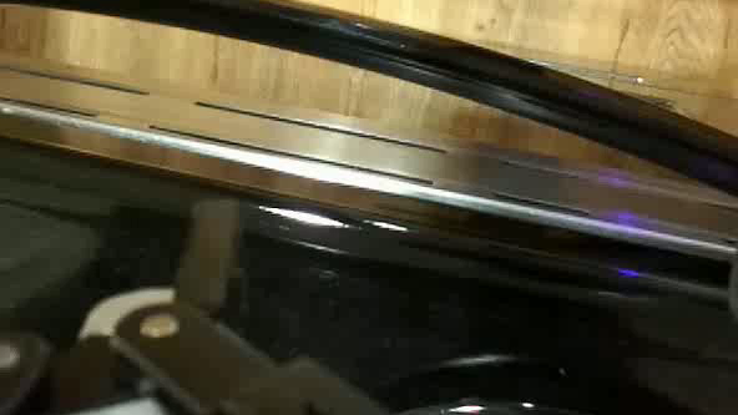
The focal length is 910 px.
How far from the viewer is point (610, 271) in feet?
0.99

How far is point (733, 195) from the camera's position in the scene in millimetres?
345

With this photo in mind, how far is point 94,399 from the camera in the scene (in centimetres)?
11.0

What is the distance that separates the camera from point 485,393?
31.7 cm

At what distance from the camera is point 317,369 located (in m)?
0.10

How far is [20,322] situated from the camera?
1.134 feet

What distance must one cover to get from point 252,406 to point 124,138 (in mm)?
265

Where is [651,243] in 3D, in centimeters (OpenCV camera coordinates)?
(9.5, 1.2, 31.5)

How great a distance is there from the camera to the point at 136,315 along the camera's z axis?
117 millimetres

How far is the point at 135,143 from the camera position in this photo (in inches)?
13.26

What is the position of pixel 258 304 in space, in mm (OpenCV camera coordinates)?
(-39, 34, 325)

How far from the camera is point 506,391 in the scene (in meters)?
0.32

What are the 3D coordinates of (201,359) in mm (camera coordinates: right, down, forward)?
(-20, 18, 109)
